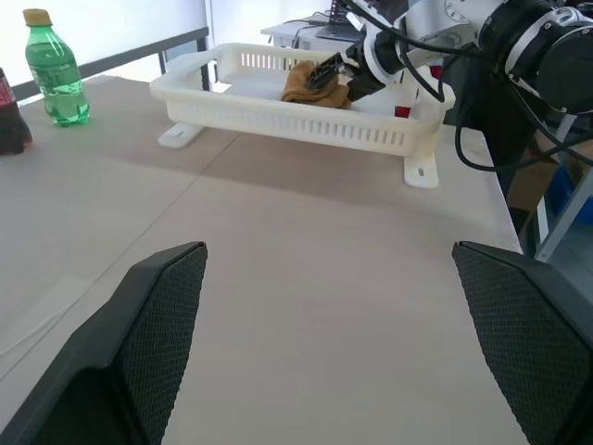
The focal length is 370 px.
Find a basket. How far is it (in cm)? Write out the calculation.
Pixel: (306, 129)
Opposite edges: (150, 84), (438, 130)
Size in pixels = sqrt((438 - 150)^2 + (130 - 84)^2) = 292 px
Actual size: about 34.6 cm
Distance from the camera = focal length * actual size / size in pixels = 370 * 34.6 / 292 = 43.8 cm
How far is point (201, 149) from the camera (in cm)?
51.8
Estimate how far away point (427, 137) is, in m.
0.40
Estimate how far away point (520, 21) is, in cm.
31.2
